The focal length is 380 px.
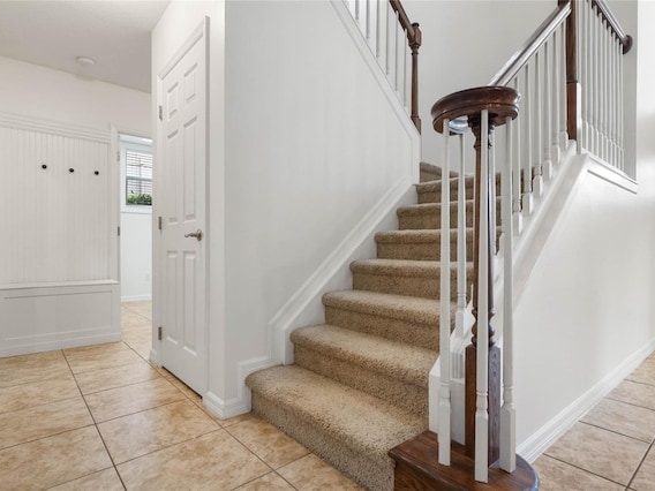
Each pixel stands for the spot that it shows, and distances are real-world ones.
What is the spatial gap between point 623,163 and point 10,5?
4.23 metres

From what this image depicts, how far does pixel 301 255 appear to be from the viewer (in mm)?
2225

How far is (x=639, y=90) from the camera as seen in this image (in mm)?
2638

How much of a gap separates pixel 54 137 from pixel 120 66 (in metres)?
0.84

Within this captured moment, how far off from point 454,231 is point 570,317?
27.7 inches

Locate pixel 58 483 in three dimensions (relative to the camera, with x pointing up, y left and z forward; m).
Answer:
(-0.85, 0.97, 1.39)

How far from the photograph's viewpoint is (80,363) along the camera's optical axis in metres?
2.81

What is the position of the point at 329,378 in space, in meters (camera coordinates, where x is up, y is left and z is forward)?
(-0.65, -0.01, 1.87)

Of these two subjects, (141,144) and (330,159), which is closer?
(330,159)

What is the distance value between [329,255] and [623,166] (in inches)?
83.1

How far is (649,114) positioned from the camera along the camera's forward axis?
2894 mm

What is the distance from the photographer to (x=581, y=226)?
72.7 inches

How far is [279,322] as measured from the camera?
208cm

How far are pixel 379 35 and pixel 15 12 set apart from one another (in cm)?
251

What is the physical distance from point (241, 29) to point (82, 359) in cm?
262

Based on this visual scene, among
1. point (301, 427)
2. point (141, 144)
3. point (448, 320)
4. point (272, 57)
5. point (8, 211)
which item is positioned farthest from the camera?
point (141, 144)

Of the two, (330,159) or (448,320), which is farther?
(330,159)

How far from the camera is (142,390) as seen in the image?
2266 mm

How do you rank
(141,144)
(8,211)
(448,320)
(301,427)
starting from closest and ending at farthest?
(448,320)
(301,427)
(8,211)
(141,144)

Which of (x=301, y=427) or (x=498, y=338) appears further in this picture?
(x=301, y=427)

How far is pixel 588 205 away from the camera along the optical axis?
1.92 meters

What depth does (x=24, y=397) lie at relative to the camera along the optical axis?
86.1 inches

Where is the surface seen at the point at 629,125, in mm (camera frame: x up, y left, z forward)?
(821, -2055, 2588)
